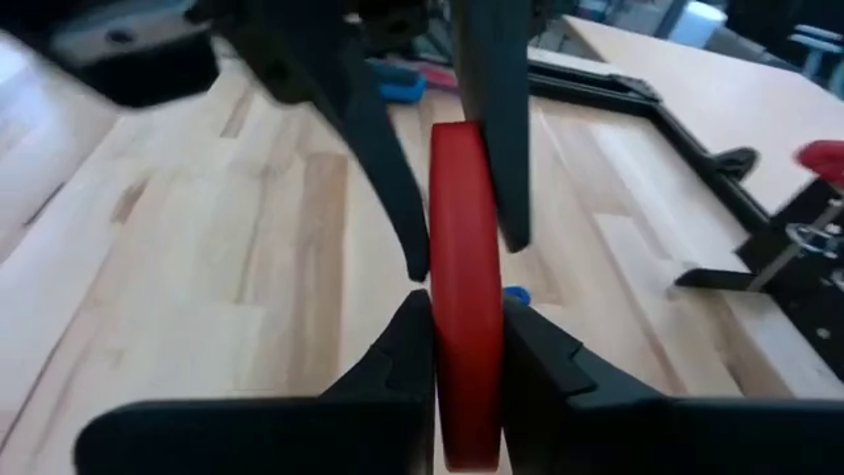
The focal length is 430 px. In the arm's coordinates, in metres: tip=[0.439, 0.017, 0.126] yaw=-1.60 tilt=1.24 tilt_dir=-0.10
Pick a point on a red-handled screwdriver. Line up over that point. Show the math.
Red-handled screwdriver: pixel (464, 346)
Spot straight below the gripper: (470, 311)
Offset right in the image ≈ -0.007 m
Offset up in the image ≈ -0.023 m
Image right, in the arm's axes = (cos(yaw), sin(yaw)) = (cos(-1.60), sin(-1.60)) = (-0.029, -1.000)
Image up, in the arm's axes = (-sin(yaw), cos(yaw)) = (1.000, -0.029)
Move = offset right × image right + offset up × image up = -0.007 × (-0.029, -1.000) + (-0.023) × (1.000, -0.029) = (-0.023, 0.008) m
New position = tip + move = (0.439, 0.017) + (-0.023, 0.008) = (0.416, 0.025) m
Length of the move = √((-0.023)² + 0.008²) = 0.024 m
Already lined up (within 0.02 m)? 0.024 ≥ 0.02, so no
